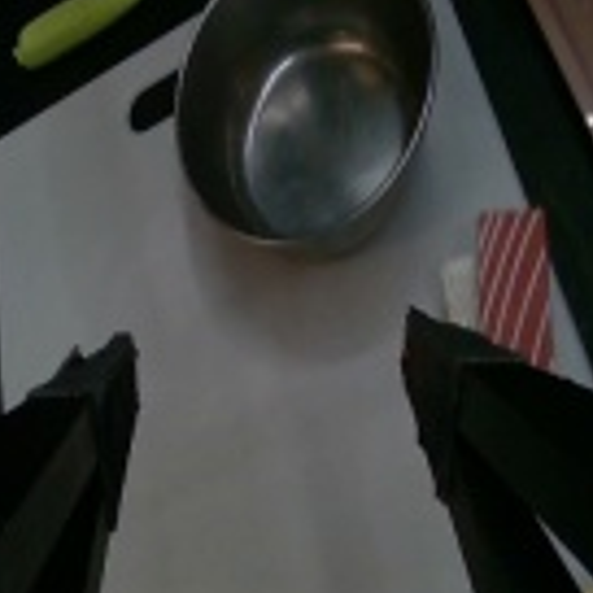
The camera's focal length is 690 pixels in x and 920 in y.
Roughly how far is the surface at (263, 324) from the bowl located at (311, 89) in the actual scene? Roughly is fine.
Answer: 10 cm
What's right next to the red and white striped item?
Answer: a small whitish object
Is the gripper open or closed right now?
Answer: The gripper is open, with its two fingers wide apart.
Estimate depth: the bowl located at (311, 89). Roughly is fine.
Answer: 36 cm
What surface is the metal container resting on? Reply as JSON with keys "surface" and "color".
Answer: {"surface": "flat board", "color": "white"}
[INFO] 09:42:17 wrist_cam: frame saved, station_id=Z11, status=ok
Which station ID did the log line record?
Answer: The log line recorded station ID Z11.
